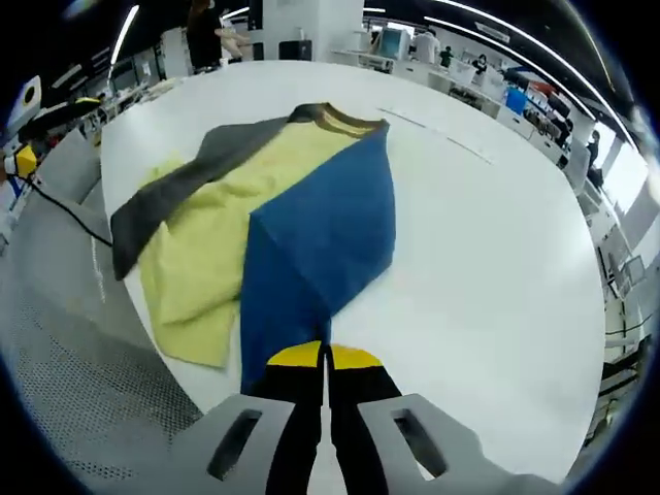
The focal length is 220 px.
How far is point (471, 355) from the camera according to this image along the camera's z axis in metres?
0.143

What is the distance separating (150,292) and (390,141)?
0.400 m

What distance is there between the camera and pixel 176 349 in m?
0.135

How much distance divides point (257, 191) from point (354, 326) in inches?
6.95

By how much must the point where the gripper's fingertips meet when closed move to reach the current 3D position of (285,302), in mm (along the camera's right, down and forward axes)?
(-42, -15, 30)

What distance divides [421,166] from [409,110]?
0.942ft

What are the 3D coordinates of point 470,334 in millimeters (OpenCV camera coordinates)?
(131, 77, 154)

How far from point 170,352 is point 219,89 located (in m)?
0.872

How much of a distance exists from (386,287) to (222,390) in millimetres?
159

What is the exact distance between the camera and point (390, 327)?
161 millimetres

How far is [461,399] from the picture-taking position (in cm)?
12.1

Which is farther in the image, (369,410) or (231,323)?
(231,323)

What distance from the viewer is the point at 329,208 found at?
0.210 meters

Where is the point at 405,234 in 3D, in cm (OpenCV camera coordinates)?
(8.3, -1.5, 21.6)

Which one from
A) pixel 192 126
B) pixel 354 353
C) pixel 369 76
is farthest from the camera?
pixel 369 76

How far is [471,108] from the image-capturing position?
2.038 feet

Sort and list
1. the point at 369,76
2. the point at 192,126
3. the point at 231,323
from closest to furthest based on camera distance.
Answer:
the point at 231,323 → the point at 192,126 → the point at 369,76

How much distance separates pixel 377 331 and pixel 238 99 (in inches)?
25.30

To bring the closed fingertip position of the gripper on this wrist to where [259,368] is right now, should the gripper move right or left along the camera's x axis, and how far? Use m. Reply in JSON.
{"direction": "left", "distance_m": 0.060}

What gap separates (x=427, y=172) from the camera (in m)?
0.285

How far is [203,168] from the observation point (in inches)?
9.32

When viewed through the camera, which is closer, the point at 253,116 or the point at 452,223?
the point at 452,223

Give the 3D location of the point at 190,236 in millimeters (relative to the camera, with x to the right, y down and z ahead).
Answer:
(-143, -13, 200)

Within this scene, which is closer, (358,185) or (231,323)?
(231,323)

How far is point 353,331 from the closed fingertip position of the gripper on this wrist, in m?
0.034

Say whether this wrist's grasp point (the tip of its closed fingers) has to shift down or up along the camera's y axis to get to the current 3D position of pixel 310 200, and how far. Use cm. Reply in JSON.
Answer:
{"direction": "up", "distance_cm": 10.4}

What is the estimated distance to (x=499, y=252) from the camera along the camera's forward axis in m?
0.208
